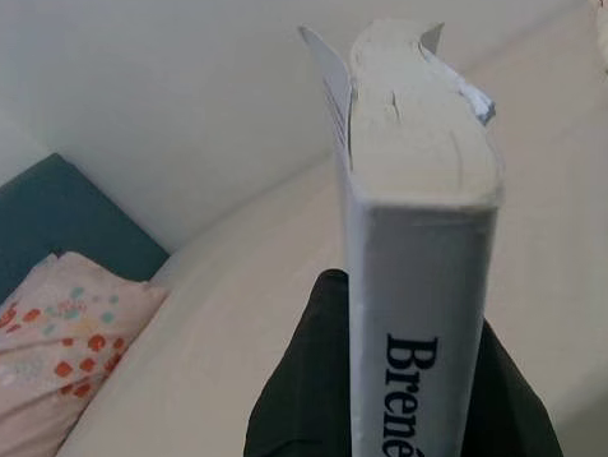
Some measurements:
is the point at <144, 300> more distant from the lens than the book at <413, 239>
Yes

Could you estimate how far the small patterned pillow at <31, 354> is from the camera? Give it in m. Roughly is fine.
1.02

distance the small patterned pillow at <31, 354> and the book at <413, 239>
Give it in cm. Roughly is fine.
112

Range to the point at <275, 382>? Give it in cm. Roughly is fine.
7

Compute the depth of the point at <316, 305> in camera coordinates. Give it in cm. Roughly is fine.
8

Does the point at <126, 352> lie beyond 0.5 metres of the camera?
Yes

